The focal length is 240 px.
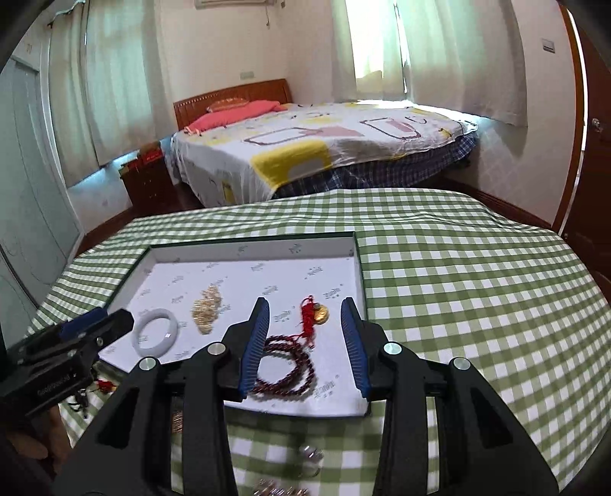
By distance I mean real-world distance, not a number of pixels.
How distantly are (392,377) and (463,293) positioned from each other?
0.223 meters

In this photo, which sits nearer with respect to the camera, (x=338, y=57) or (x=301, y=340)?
(x=301, y=340)

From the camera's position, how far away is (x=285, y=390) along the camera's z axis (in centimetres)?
16.6

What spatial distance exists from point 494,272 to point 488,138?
1.409 m

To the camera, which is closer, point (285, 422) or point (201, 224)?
point (285, 422)

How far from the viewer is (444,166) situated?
101.5 centimetres

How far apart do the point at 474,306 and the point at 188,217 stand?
0.595m

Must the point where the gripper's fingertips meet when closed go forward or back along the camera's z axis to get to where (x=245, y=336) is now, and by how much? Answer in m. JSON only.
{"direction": "back", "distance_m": 0.044}

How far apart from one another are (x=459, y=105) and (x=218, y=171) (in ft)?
4.586

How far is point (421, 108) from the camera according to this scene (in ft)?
4.201

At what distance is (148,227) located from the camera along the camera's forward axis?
1.746 feet

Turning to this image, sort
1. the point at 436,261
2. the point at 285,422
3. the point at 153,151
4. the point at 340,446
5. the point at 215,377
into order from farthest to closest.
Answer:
the point at 153,151
the point at 436,261
the point at 285,422
the point at 340,446
the point at 215,377

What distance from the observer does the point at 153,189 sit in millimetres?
1781

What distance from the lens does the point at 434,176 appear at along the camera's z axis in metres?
1.003

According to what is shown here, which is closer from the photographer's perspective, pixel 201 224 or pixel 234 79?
pixel 201 224

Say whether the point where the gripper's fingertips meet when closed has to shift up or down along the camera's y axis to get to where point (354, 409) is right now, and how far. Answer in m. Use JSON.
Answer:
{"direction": "down", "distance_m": 0.093}

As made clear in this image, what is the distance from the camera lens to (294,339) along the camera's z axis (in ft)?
0.659

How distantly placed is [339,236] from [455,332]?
0.575 ft

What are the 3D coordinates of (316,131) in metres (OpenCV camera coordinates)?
(0.038, -0.387, 0.727)

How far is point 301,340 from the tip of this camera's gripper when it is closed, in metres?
0.098

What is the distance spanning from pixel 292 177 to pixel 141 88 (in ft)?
7.405

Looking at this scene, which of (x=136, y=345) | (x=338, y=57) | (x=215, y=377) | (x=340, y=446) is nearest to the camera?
(x=215, y=377)

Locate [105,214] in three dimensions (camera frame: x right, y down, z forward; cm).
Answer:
(-211.2, -33.5, 180.8)

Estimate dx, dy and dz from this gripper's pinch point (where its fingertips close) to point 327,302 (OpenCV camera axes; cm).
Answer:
(2.2, 2.3, 11.5)

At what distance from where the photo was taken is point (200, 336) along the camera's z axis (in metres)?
0.225

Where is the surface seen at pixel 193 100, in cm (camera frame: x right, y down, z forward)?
(-115.5, -150.0, 187.8)

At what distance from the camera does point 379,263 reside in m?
0.283
